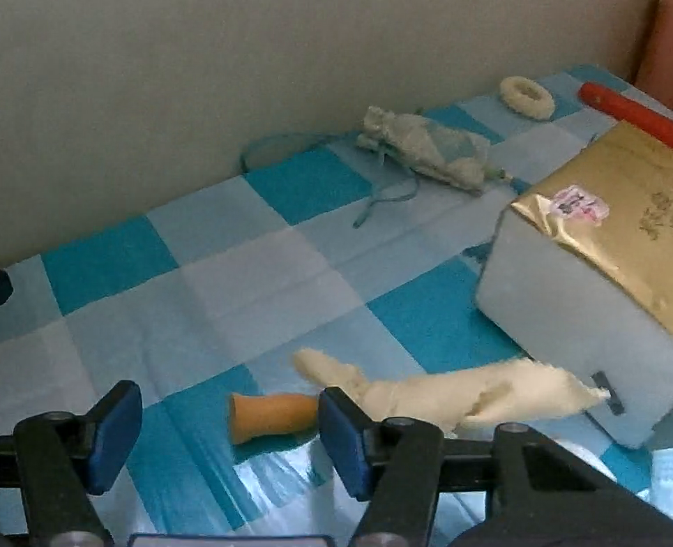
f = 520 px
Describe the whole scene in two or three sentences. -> Black gripper fingers reach over a table covered with a blue and white checked cloth, with a short orange piece and a long cream, ragged-edged item in front of them. A gold-topped white box sits on the right, and a small drawstring pouch, a cream ring and a long red item lie towards the back. A plain greyish wall rises behind the table.
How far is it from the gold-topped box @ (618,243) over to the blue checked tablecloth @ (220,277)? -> 0.157 m
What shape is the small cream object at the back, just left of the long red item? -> A ring with a central hole
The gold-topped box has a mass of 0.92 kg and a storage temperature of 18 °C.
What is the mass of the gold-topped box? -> 0.92 kg
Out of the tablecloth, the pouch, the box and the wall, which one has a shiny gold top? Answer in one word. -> Box
